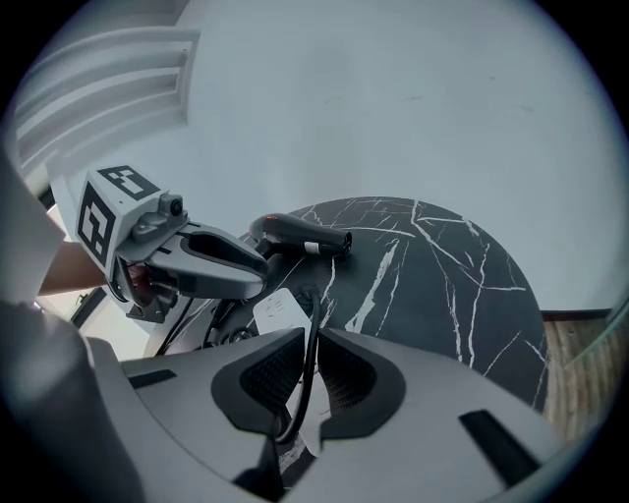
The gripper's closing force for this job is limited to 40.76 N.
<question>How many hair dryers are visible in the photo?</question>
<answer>There is one hair dryer visible.</answer>
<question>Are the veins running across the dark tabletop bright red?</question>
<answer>No, the veins running across the dark tabletop are white.</answer>
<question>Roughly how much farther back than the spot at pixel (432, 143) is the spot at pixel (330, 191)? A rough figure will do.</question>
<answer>26 centimetres</answer>
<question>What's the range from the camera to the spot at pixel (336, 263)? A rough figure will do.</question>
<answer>24 centimetres</answer>
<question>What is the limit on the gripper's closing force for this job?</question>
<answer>The gripper's closing force is limited to 40.76 N.</answer>
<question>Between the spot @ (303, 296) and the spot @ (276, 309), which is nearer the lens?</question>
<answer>the spot @ (276, 309)</answer>
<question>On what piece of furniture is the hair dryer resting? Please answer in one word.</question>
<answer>Table</answer>
